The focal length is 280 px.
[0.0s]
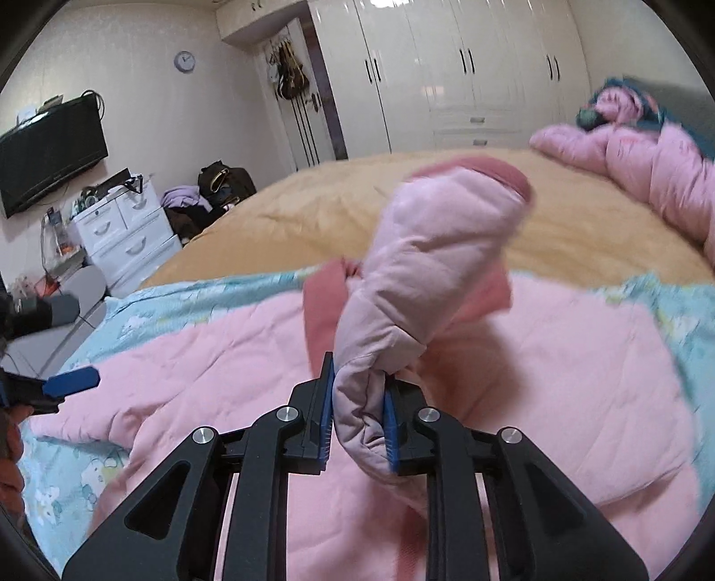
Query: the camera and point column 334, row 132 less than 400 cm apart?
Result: yes
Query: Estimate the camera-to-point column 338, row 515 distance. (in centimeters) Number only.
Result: 14
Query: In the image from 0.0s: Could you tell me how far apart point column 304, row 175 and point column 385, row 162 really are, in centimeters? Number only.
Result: 40
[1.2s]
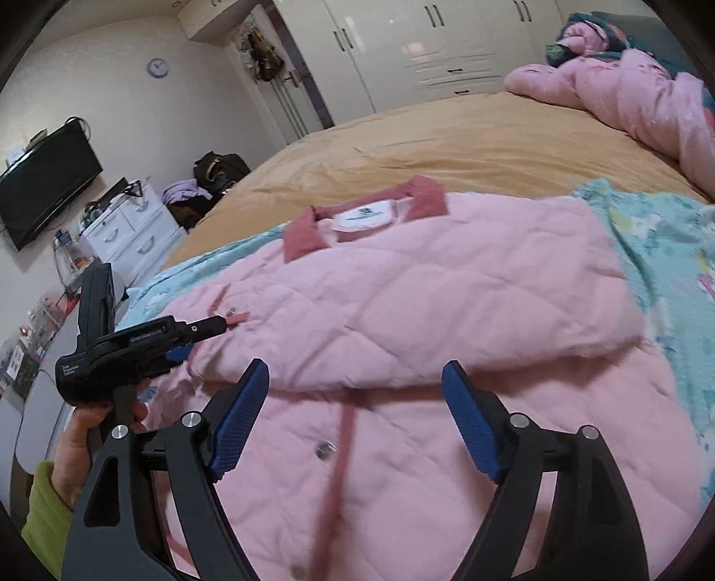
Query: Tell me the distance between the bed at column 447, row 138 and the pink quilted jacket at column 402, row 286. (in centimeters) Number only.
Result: 63
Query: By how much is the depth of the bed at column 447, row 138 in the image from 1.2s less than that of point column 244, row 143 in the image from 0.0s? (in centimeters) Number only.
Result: 173
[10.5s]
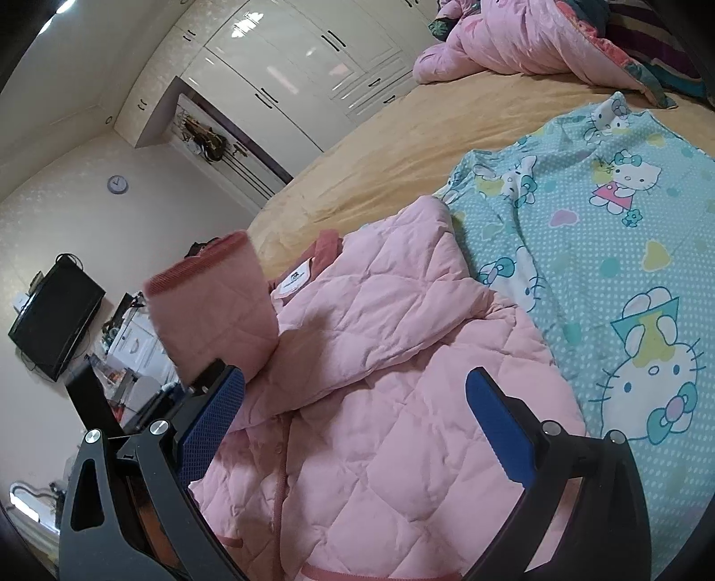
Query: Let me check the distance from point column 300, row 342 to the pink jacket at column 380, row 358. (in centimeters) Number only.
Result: 11
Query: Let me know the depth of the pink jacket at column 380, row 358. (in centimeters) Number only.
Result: 24
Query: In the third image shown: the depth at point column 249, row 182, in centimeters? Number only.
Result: 292
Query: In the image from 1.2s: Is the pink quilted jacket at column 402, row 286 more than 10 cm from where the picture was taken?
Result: yes
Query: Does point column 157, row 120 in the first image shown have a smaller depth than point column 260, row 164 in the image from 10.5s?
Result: yes
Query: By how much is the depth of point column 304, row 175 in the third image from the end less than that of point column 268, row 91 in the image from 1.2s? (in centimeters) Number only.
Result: 112
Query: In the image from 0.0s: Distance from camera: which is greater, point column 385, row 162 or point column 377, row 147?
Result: point column 377, row 147
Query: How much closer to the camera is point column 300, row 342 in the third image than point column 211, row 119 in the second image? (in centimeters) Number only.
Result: 170
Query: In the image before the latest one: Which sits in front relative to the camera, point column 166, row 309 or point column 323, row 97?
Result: point column 166, row 309
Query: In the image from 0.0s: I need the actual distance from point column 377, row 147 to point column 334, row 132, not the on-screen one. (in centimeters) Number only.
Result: 48
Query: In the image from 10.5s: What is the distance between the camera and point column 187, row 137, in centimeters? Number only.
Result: 239
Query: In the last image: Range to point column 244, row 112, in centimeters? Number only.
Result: 199
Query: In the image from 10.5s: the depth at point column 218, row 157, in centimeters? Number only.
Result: 255
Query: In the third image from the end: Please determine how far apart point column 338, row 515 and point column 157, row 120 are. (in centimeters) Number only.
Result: 240
